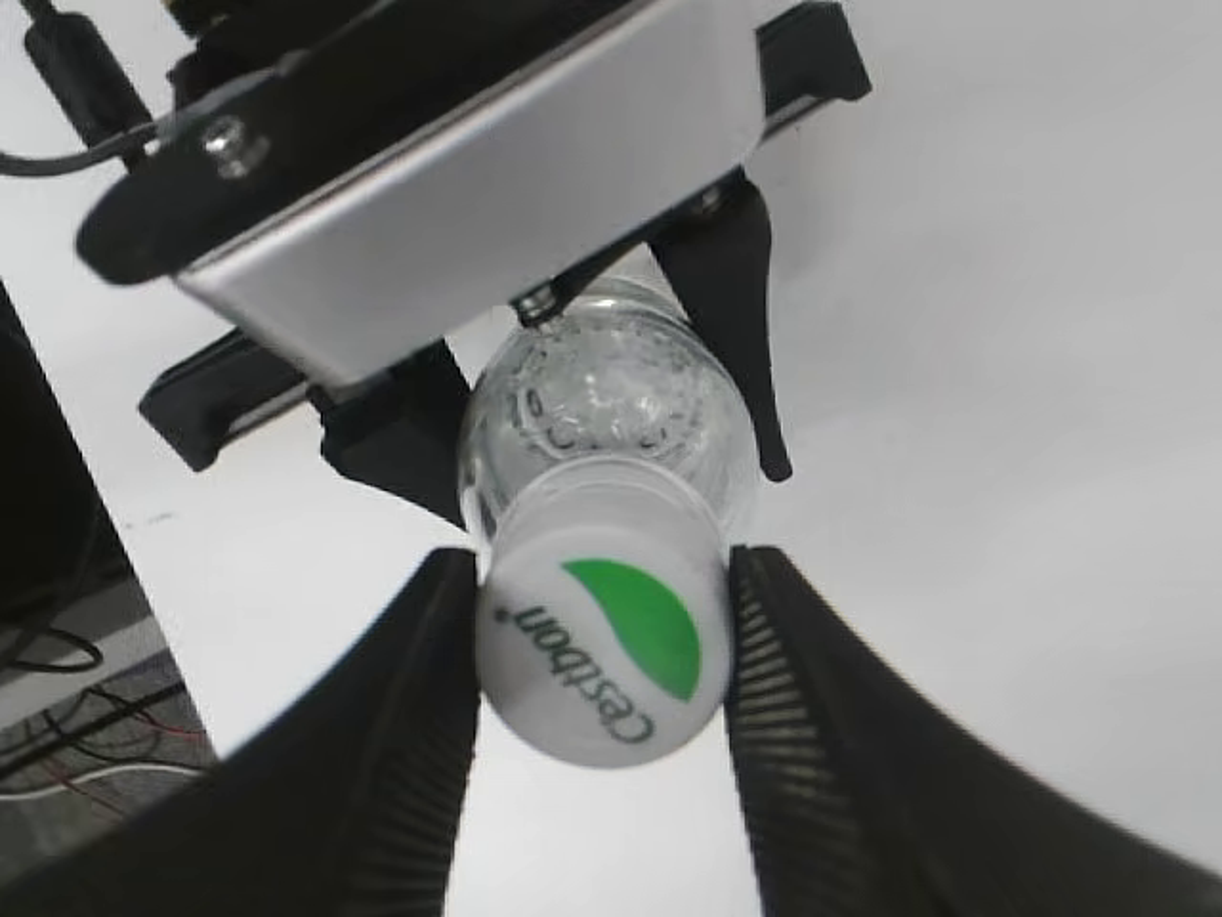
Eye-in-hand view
How far would I have to move to get from the cap at (604, 597) to the bottle at (608, 467) in a straight line (mm)?
23mm
Looking at the picture, what's the actual width of the cap at (604, 597)?
Options: 144mm | 29mm | 50mm | 84mm
29mm
How far away does the bottle at (608, 467) sit from the point where this was shot?
Options: 124mm | 215mm | 72mm | 41mm
124mm
